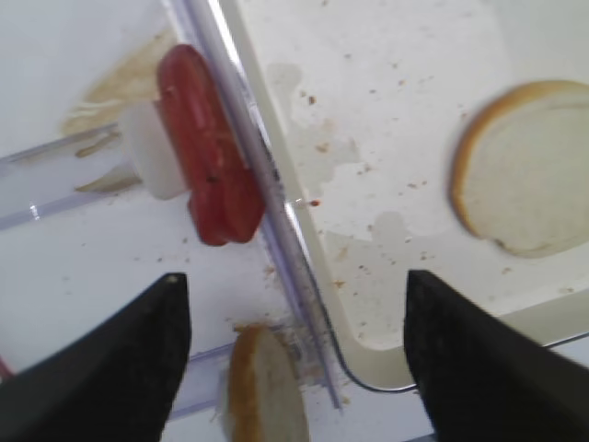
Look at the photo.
**Please report the distance between the lens and the small white block seen at (157,161).
A. 78.1 centimeters
B. 38.0 centimeters
C. 9.0 centimeters
D. 18.5 centimeters**
D. 18.5 centimeters

**What distance is the point at (381,359) from the camera at?
A. 13.4 centimeters
B. 3.6 centimeters
C. 6.9 centimeters
D. 25.9 centimeters**
D. 25.9 centimeters

**Checking: how far is the point at (17,194) from my camera right now?
A. 23.1 centimeters
B. 103.2 centimeters
C. 48.8 centimeters**
A. 23.1 centimeters

**How far from the camera would you say the point at (335,180) is?
A. 23.7 centimeters
B. 16.3 centimeters**
A. 23.7 centimeters

**Camera distance of the point at (442,290)?
A. 3.1 centimeters
B. 10.3 centimeters
C. 5.7 centimeters
D. 1.7 centimeters**
B. 10.3 centimeters

**Checking: how far is the small white block seen at (157,161) from the point at (17,194)?
A. 4.1 centimeters
B. 6.3 centimeters
C. 9.7 centimeters
D. 15.0 centimeters**
C. 9.7 centimeters

